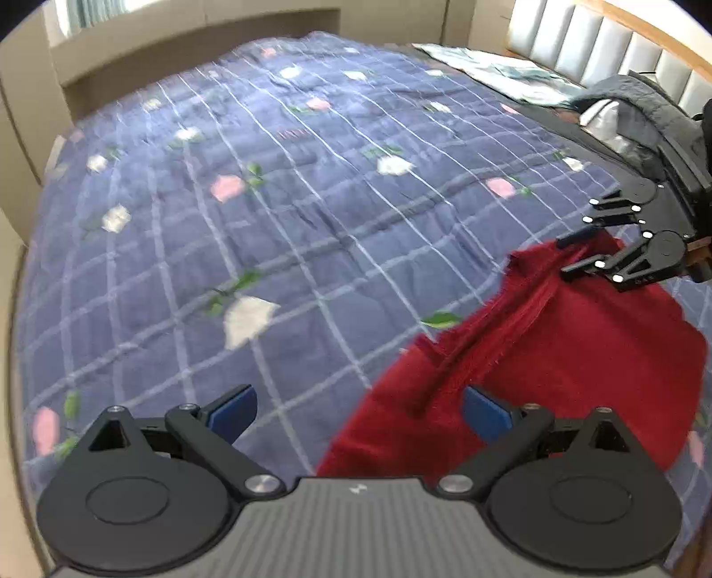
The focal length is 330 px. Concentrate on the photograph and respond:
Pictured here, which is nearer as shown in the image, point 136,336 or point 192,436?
point 192,436

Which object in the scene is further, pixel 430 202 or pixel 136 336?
pixel 430 202

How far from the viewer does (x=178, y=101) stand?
0.592 meters

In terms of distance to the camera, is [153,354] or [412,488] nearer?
[412,488]

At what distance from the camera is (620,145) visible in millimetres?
633

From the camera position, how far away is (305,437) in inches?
8.87

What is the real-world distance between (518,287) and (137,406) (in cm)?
35.7

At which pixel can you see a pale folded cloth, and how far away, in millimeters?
(490, 71), 862 millimeters

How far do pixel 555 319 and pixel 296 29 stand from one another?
1.812m

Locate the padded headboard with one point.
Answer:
(579,49)

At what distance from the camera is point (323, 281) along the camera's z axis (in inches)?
11.94

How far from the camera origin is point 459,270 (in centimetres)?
32.0

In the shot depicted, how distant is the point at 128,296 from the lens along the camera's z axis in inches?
11.01

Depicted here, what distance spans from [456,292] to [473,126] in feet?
1.270

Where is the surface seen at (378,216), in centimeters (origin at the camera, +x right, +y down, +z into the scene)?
(1.9, -10.2, 36.3)

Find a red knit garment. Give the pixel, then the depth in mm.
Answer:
[579,356], 254 mm

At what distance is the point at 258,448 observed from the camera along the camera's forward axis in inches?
8.53

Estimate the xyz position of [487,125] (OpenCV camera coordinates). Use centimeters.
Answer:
(23.6, -33.8, 51.3)

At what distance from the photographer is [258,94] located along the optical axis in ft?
1.925

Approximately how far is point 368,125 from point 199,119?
33.9 centimetres
